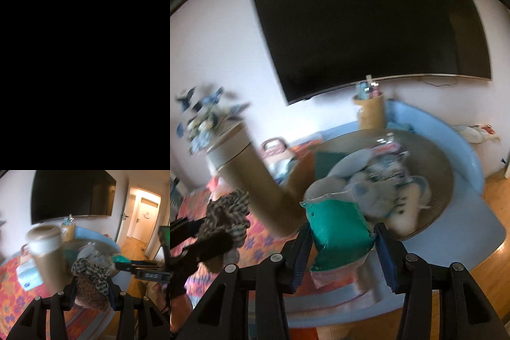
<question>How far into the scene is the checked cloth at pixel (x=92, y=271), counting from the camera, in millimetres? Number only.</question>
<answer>105</answer>
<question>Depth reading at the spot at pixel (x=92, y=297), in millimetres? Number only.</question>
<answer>86</answer>
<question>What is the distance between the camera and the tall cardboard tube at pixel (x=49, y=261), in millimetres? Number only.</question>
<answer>126</answer>
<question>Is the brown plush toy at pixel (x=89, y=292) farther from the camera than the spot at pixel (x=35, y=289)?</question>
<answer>no</answer>
